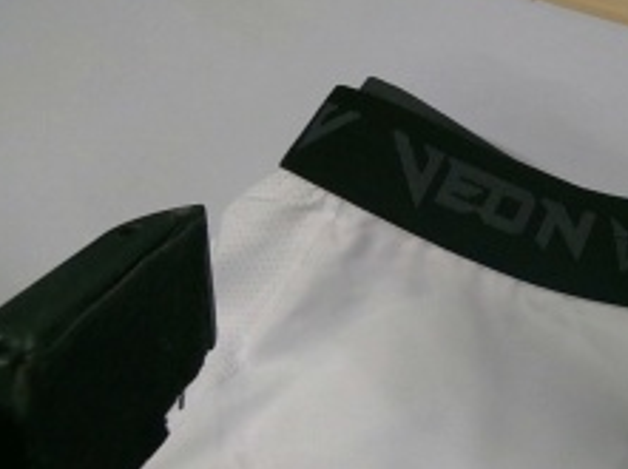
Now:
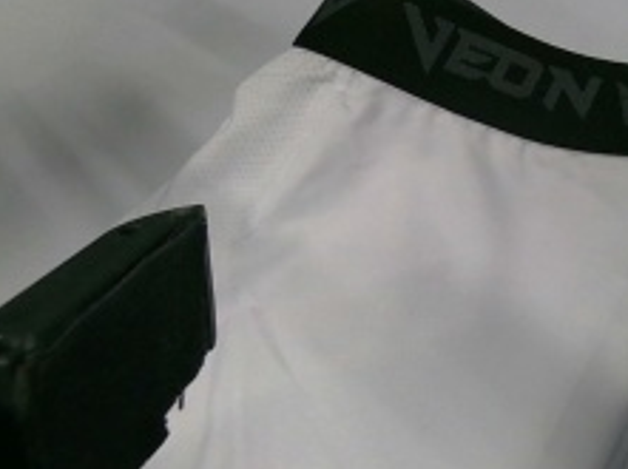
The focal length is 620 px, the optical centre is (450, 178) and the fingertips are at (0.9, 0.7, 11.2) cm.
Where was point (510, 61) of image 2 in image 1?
[501, 193]
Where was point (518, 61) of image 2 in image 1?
[510, 193]
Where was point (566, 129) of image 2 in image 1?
[560, 270]
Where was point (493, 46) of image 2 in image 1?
[483, 177]
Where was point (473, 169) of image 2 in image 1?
[465, 310]
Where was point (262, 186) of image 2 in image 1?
[249, 316]
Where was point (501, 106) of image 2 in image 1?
[493, 243]
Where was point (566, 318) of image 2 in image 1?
out of view
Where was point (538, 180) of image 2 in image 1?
[532, 325]
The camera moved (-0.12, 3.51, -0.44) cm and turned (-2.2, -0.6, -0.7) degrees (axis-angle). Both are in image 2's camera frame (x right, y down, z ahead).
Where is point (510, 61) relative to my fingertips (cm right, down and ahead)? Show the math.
Match in image 1: (501, 193)
Lens distortion: small
With the camera's turn undone = (501, 193) rotated by (2.2, 0.6, 0.7) degrees = (507, 170)
Disparity in y = 170 - 61 = 109 px
Pixels from centre = 170 - 178 = -8 px
Depth = (focal length * move down - pixels from centre * move ahead) / disparity = (620 * 3.51 - (-8) * (-0.44)) / 109 = (2176.2 - 3.52) / 109 = 2172.68 / 109 = 19.9 cm
Right of the camera = (x - centre x) * depth / focal length = (510 - 450) * 19.9 / 620 = 1.9 cm
Down from the camera = (y - centre y) * depth / focal length = (61 - 178) * 19.9 / 620 = -3.8 cm
From the fingertips = (right, down, depth) - fingertips = (1.9, -3.8, 19.9) - (0.9, 0.7, 11.2) = (1.0, -4.5, 8.7) cm
Would closing now pinch that exact spot? no
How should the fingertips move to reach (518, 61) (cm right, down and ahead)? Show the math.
Match in image 1: (510, 193)
Lens distortion: small
With the camera's turn undone = (510, 193) rotated by (2.2, 0.6, 0.7) degrees = (517, 170)
Disparity in y = 170 - 61 = 109 px
Pixels from centre = 170 - 178 = -8 px
Depth = (focal length * move down - pixels from centre * move ahead) / disparity = (620 * 3.51 - (-8) * (-0.44)) / 109 = (2176.2 - 3.52) / 109 = 2172.68 / 109 = 19.9 cm
Right of the camera = (x - centre x) * depth / focal length = (518 - 450) * 19.9 / 620 = 2.2 cm
Down from the camera = (y - centre y) * depth / focal length = (61 - 178) * 19.9 / 620 = -3.8 cm
From the fingertips = (right, down, depth) - fingertips = (2.2, -3.8, 19.9) - (0.9, 0.7, 11.2) = (1.3, -4.5, 8.7) cm
Would closing now pinch that exact spot? no
